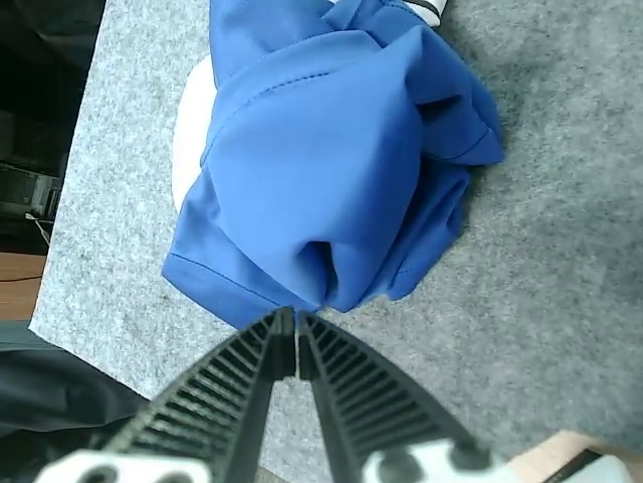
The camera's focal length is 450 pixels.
Input: Estimate depth: the surface at 116,333.
Output: 0.365 m
Input: Estimate depth: the surface at 392,428.
Output: 0.084 m
Input: Are the camera and the surface at 620,49 separated by more than 0.1 m? (yes/no)
Output: yes
